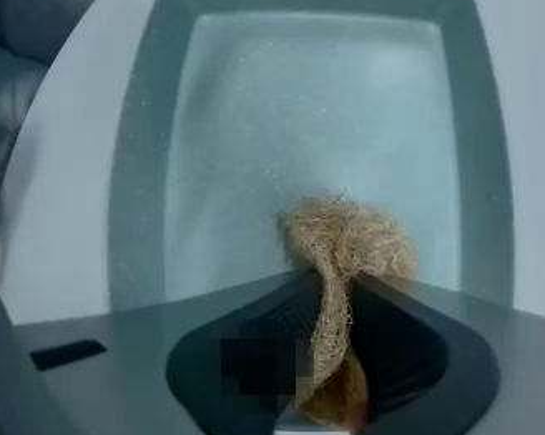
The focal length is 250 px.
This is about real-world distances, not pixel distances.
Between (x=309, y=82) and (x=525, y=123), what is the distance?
129mm

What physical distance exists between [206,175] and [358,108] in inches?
3.21

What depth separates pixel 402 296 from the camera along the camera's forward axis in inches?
3.07

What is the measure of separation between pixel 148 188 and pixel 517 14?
25.2 centimetres

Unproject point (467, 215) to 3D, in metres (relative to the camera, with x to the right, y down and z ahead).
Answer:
(0.088, 0.003, 0.094)

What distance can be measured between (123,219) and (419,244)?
0.434 ft

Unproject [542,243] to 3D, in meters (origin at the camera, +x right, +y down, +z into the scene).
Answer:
(0.145, 0.025, 0.092)

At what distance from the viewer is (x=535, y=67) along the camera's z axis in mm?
82

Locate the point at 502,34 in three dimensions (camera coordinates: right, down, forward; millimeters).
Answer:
(140, -110, 86)

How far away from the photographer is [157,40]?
0.105 meters

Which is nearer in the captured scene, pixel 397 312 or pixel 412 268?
pixel 397 312

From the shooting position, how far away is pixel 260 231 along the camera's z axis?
12.2 cm

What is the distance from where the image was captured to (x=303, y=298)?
97 mm

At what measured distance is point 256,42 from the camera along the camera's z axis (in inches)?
4.61

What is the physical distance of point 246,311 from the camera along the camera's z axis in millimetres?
76

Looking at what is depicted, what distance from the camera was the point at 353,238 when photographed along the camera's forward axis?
0.380 ft

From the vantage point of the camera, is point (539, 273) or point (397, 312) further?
point (539, 273)

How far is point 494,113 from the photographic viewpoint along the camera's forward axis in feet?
0.232

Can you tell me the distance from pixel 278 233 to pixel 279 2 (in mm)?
121

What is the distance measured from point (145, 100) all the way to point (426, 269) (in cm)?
15.4

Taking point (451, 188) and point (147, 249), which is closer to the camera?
point (451, 188)
